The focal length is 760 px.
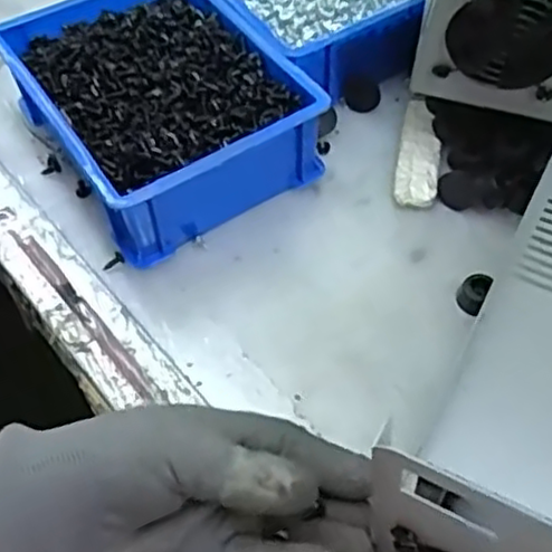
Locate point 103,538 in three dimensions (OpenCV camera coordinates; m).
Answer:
(-0.067, 0.102, 0.300)

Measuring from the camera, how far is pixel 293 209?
0.48 m

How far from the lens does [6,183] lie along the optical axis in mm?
506

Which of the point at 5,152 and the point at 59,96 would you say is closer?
the point at 59,96

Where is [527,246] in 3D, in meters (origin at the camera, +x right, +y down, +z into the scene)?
(0.140, -0.017, 0.420)

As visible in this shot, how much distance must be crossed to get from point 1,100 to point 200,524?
1.221 ft

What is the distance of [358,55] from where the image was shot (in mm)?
514

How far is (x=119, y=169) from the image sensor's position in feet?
1.41

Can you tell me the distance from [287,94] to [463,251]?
143mm

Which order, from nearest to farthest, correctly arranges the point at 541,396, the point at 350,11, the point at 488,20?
1. the point at 541,396
2. the point at 488,20
3. the point at 350,11

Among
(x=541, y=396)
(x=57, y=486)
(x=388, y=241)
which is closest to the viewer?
(x=57, y=486)

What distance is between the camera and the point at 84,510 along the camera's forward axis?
0.30 metres

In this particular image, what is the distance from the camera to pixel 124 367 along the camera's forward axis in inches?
16.53

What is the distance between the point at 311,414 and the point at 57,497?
0.15m

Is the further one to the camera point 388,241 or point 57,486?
point 388,241

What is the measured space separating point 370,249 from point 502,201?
0.295 feet

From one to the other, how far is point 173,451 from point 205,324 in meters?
0.13

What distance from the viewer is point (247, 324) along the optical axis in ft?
1.42

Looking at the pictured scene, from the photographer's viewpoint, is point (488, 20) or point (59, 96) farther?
point (59, 96)

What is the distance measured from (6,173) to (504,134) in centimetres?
32.7

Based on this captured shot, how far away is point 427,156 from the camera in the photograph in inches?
19.44

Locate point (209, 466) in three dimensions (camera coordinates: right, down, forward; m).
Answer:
(-0.027, 0.076, 0.306)

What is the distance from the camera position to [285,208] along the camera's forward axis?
48.5 centimetres
